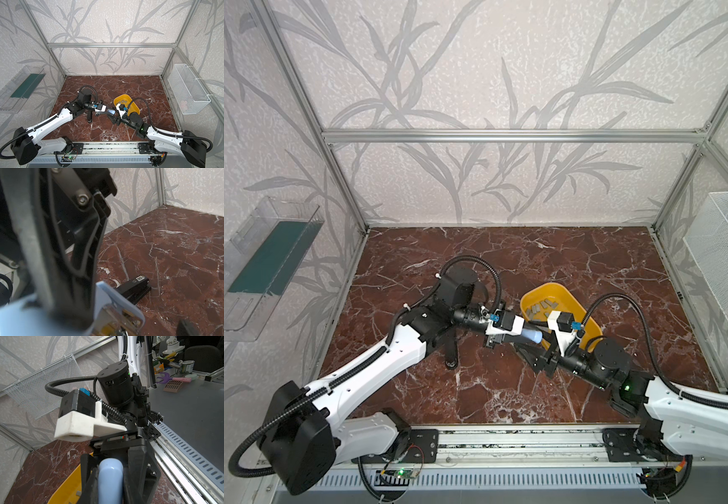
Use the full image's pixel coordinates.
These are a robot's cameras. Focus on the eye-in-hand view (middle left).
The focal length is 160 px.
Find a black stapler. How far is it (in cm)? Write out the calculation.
Location: (135, 288)
Opposite edges: (128, 280), (143, 296)
Size in pixels = √((143 − 128)² + (296 − 280)²) = 22 px
Actual size ≈ 5.4 cm
Depth = focal length × actual size / size in pixels = 160 × 5.4 / 22 = 39.3 cm
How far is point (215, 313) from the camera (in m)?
0.311
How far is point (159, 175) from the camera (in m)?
0.829
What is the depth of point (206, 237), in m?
0.519
